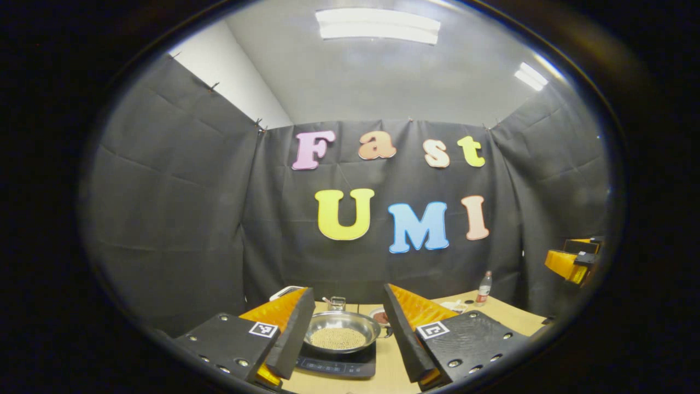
**What's the distance between the surface at column 442, row 80 and the surface at column 391, row 213? In millimeters, please. Tell me briefly.**
About 2266 mm apart.

**When you look at this photo, can you tell me which of the two, the surface at column 442, row 80 or the surface at column 228, row 186, is positioned farther away from the camera that took it? Tell me briefly.**
the surface at column 442, row 80

**What depth would a depth sensor at the camera report for the surface at column 223, row 262? In millimeters, please. Tell me briefly.**
It's roughly 756 mm from the lens.

